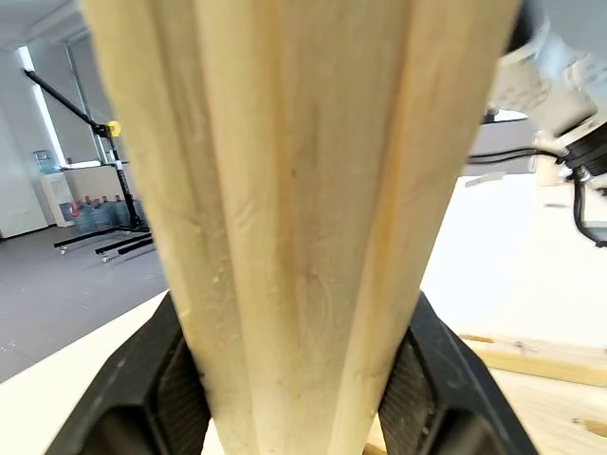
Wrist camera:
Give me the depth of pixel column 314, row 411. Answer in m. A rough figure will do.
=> Somewhere near 0.07m.
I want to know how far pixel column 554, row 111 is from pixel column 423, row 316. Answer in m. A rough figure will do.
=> 0.31m
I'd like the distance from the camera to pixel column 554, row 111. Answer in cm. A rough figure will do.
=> It's roughly 26cm from the lens.
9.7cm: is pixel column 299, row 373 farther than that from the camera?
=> no
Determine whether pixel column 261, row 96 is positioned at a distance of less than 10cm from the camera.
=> yes
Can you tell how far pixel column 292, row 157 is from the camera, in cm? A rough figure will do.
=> 4cm from the camera.
